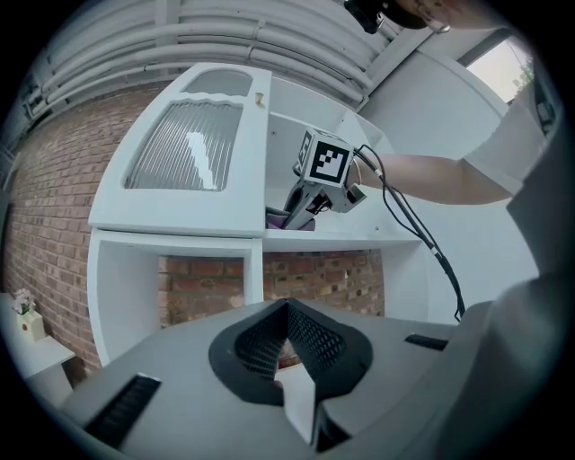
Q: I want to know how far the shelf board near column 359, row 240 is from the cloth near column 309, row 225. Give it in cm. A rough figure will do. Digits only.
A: 13
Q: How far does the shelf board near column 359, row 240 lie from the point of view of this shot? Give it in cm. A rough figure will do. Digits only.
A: 29
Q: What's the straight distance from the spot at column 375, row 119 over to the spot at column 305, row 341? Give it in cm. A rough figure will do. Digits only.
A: 165
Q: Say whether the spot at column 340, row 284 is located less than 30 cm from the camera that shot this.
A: no
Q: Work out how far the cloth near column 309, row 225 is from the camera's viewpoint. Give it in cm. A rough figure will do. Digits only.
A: 28
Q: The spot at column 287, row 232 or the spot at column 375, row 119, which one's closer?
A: spot at column 287, row 232
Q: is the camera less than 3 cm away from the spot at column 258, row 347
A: no
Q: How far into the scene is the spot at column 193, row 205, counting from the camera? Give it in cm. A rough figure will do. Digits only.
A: 17
